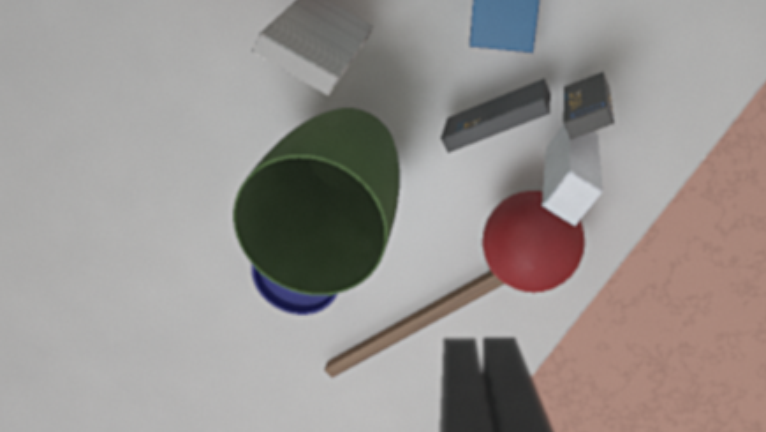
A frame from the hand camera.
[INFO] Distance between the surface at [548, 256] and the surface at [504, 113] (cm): 8
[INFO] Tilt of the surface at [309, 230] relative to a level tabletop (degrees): 83
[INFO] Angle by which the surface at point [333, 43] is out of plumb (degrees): 0
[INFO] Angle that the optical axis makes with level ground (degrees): 60
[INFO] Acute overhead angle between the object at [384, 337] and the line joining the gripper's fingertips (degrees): 36
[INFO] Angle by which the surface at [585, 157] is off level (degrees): 90
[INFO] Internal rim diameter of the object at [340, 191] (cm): 7
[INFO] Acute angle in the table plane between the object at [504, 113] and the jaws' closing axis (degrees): 25
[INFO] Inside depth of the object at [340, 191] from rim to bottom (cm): 9
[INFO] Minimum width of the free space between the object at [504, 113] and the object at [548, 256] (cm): 4
